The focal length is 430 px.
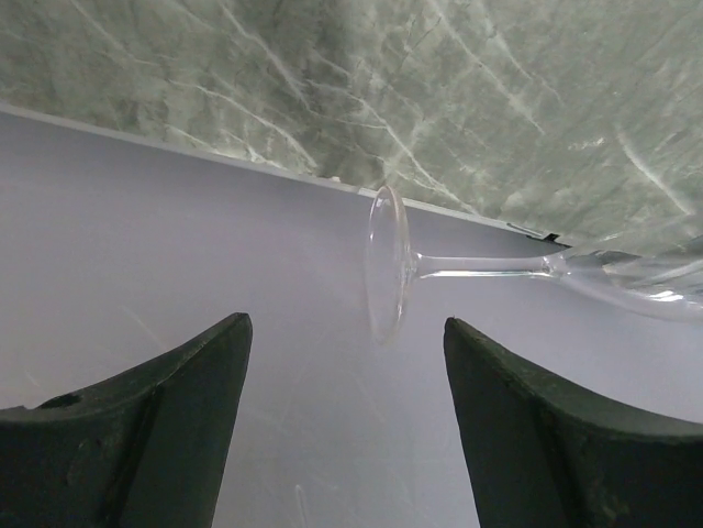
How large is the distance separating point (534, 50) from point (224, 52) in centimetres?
10.0

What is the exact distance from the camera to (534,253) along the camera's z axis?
285 millimetres

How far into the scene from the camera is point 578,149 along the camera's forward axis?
177 millimetres

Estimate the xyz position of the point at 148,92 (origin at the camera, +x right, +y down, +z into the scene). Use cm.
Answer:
(-7.0, -6.0, 14.8)

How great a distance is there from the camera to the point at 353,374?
196 millimetres

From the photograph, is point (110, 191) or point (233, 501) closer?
point (233, 501)

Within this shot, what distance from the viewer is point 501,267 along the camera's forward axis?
0.876ft

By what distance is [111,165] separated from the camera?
19.7 centimetres

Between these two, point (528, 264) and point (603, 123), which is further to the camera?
point (528, 264)

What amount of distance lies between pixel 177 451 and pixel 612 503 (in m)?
0.082

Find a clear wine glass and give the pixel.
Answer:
[387, 264]

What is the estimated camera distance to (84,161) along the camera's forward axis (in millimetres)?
193

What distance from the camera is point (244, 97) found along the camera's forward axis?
151 millimetres

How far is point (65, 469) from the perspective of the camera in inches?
2.41

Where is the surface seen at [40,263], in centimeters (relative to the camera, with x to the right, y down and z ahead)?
(-12.2, -0.1, 16.8)

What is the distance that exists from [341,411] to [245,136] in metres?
0.120

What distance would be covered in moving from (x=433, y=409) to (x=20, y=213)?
19.7 cm

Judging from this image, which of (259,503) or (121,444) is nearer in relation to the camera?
(121,444)
